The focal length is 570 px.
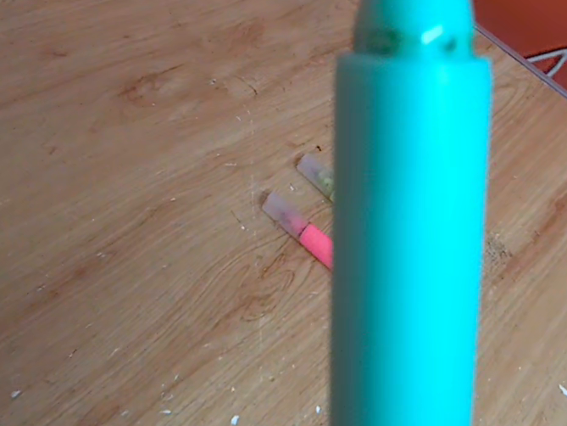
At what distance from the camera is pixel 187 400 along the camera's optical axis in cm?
34.1

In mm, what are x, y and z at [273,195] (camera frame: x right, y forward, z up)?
(-4, 418, 14)

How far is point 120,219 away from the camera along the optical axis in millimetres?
399

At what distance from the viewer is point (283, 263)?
40.0 centimetres

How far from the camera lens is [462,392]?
0.062 metres

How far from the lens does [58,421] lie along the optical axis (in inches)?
12.90

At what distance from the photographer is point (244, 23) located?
54.4 cm

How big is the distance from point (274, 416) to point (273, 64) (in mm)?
290

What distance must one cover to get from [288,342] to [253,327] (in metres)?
0.023

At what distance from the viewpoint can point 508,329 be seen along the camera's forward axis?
397 millimetres

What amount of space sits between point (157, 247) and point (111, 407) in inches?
3.76

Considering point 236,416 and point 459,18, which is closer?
point 459,18

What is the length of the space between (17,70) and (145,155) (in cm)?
12.0

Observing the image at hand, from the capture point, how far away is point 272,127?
1.548ft

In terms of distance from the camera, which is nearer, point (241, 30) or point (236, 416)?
point (236, 416)

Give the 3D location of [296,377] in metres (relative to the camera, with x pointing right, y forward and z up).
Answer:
(0.011, 0.357, -0.089)

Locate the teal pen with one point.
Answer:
(407, 268)
